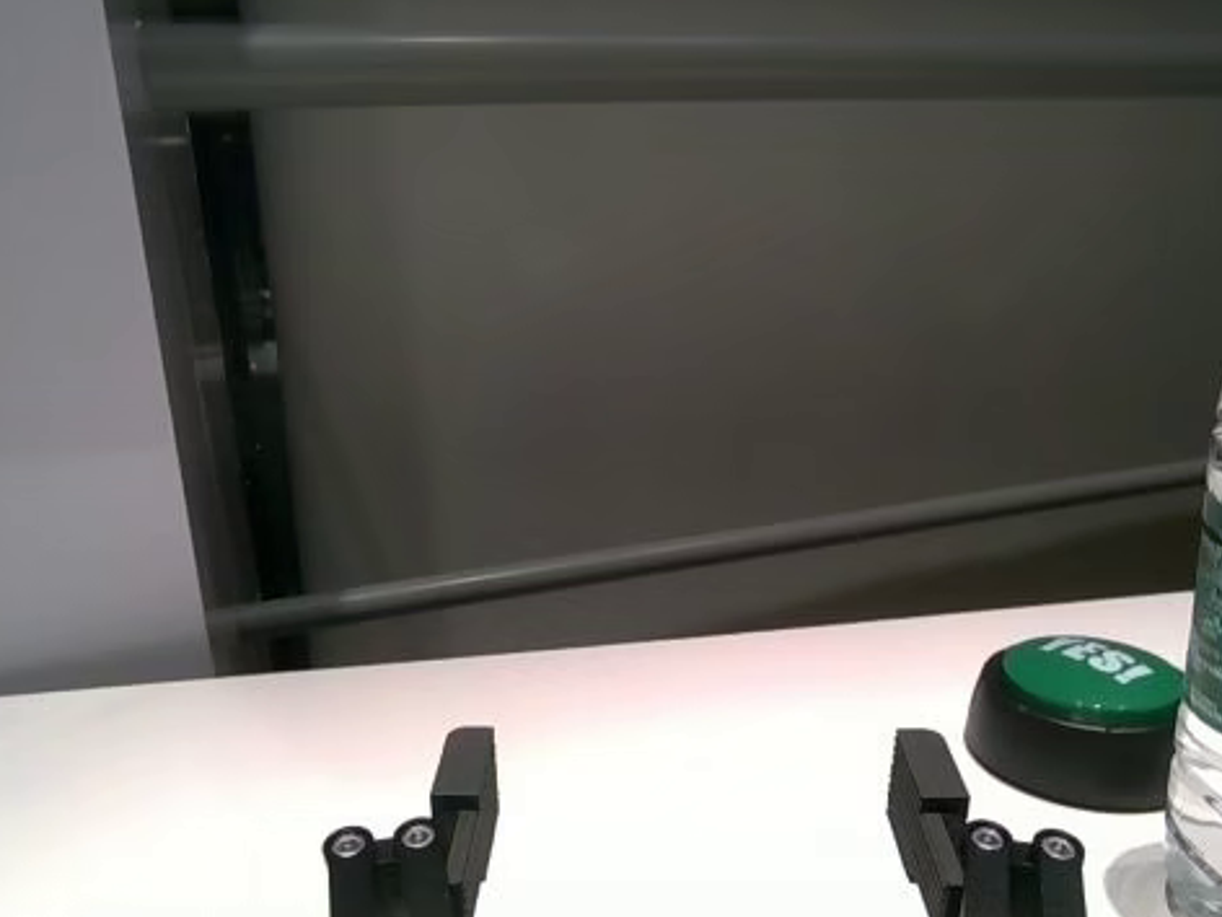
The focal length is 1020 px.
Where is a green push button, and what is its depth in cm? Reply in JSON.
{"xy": [1083, 687], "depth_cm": 36.8}
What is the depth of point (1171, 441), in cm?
112.7
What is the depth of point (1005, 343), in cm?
104.2
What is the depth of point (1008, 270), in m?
1.020
